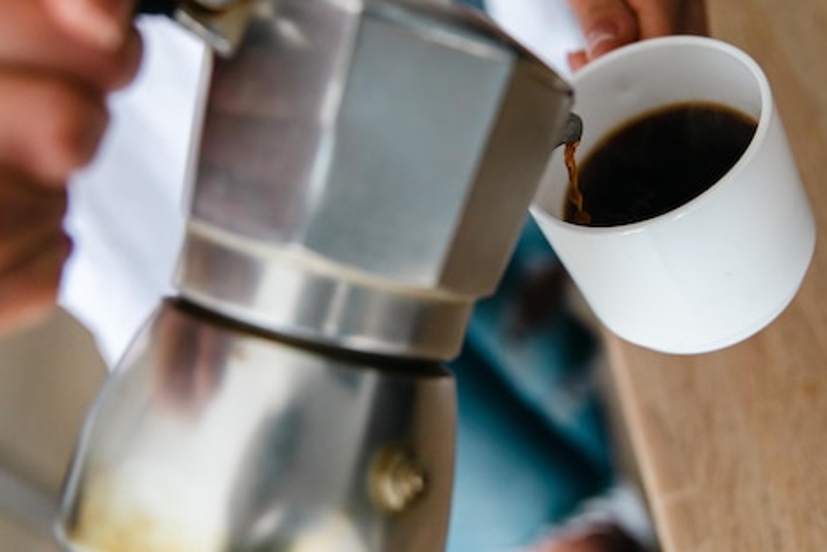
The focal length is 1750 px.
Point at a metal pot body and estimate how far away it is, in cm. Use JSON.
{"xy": [366, 164], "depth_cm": 41.6}
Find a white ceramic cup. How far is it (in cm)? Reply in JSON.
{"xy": [698, 238], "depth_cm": 51.0}
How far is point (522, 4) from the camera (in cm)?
72.2
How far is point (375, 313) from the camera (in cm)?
42.8
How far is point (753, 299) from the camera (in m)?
0.534
